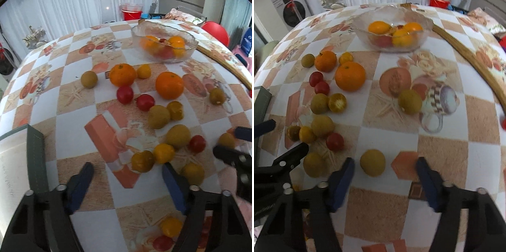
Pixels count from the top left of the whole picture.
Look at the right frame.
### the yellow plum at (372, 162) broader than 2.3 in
No.

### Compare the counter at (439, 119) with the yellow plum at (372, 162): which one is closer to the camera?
The yellow plum.

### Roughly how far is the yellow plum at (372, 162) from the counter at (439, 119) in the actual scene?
3.5 in.

